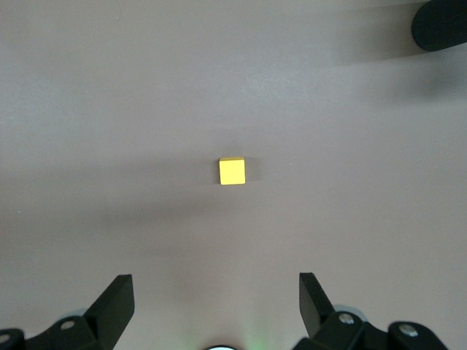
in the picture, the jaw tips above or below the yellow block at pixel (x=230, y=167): Below.
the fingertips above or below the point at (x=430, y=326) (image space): Above.
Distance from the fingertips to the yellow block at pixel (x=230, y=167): 406 mm.
